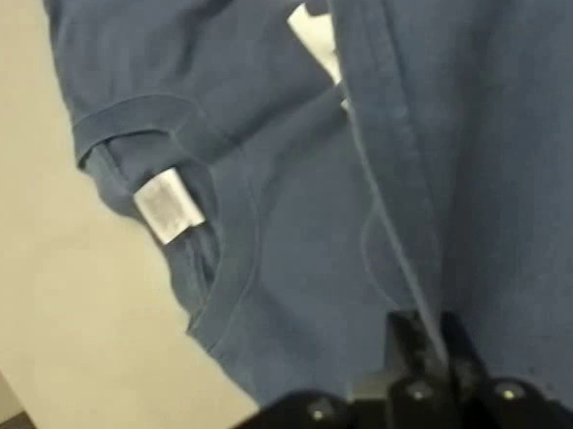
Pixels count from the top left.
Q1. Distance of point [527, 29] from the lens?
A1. 10.6 inches

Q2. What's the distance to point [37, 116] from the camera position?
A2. 17.8 inches

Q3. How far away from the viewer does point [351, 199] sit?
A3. 14.2 inches

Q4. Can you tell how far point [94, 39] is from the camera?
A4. 16.6 inches

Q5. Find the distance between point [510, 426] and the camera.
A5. 4.5 inches

